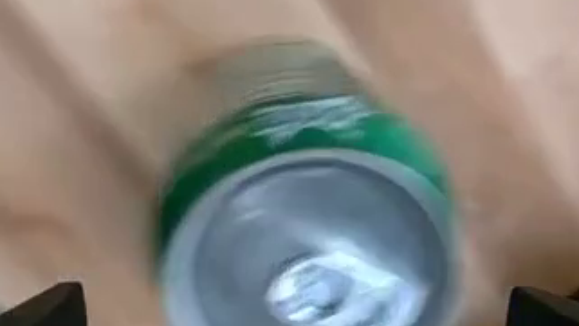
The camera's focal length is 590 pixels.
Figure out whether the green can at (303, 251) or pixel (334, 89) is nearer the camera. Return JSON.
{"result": "green can at (303, 251)"}
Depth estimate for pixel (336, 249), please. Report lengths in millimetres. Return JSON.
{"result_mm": 104}
